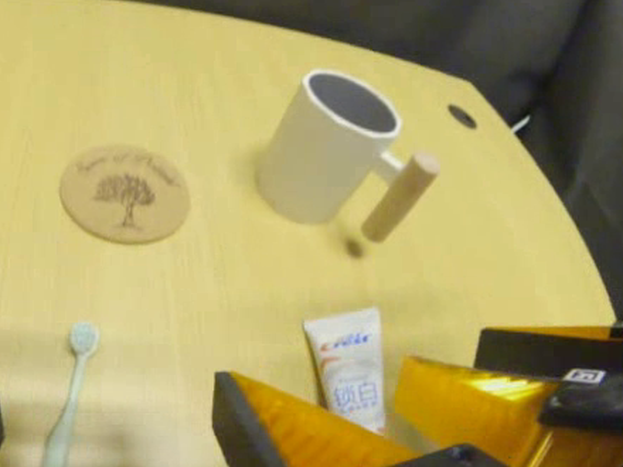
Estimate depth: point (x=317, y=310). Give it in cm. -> ~32.2 centimeters.
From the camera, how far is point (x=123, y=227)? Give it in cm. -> ~27.7 centimeters.
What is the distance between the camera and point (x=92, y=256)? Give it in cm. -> ~25.6 centimeters.
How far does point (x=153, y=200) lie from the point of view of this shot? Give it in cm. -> ~30.2 centimeters.
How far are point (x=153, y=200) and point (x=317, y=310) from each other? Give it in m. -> ~0.148 meters.
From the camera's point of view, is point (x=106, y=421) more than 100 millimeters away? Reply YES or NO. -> YES.
